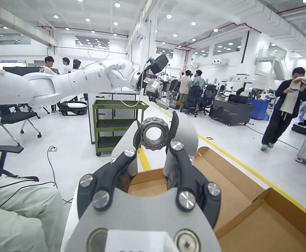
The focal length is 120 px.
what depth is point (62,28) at 530 cm.
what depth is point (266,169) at 153 cm.
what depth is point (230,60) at 496 cm.
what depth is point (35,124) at 236 cm.
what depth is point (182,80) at 378 cm.
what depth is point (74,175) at 128 cm.
